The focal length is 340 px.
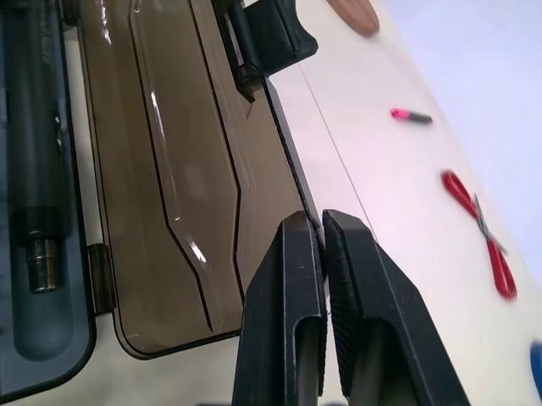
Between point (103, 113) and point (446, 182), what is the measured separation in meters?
0.441

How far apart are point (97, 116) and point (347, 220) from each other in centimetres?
13.4

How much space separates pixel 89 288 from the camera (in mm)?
133

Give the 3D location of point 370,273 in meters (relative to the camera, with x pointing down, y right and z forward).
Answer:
(0.014, 0.021, 0.067)

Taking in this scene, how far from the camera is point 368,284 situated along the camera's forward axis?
0.065 metres

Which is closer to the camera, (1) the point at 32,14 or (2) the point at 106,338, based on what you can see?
(2) the point at 106,338

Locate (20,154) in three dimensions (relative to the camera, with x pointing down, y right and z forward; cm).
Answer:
(-2.0, -10.0, 13.3)

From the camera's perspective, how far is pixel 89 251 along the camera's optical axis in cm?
13.9

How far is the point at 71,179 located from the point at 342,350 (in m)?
0.134

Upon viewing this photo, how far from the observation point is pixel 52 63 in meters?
0.155

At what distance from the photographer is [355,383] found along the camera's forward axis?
66 mm

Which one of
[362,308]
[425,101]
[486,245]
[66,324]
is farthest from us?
[425,101]

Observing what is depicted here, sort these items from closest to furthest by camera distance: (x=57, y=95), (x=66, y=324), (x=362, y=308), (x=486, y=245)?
1. (x=362, y=308)
2. (x=66, y=324)
3. (x=57, y=95)
4. (x=486, y=245)

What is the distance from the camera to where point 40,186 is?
131 mm

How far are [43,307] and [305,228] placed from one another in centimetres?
10.6

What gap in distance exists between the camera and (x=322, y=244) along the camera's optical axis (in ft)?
0.283

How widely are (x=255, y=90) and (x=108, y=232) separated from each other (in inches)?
3.42

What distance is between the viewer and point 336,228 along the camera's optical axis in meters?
0.081

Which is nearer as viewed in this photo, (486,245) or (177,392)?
(177,392)

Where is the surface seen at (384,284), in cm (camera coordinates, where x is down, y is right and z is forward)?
(1.6, 2.3, 6.6)

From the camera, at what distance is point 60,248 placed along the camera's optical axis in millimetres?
132

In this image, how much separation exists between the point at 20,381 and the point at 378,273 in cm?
12.1
